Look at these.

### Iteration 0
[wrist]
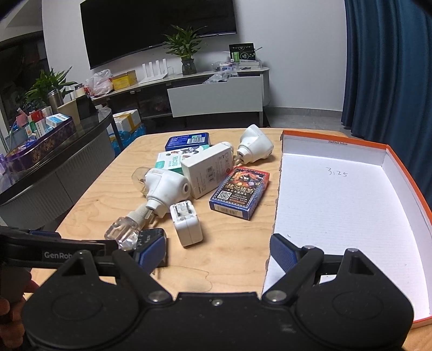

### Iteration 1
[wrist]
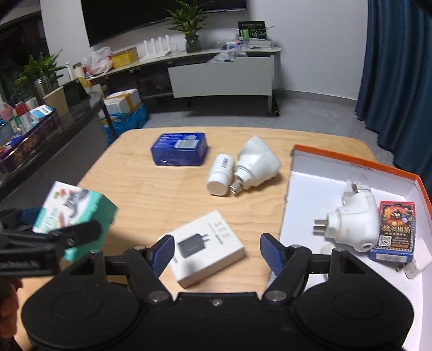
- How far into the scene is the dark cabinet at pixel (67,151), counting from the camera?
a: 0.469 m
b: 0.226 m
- a: 0.469 m
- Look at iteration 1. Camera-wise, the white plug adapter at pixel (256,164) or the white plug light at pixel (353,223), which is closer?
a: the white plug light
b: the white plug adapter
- a: the white plug light
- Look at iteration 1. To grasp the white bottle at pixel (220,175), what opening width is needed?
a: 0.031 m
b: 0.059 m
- a: 0.031 m
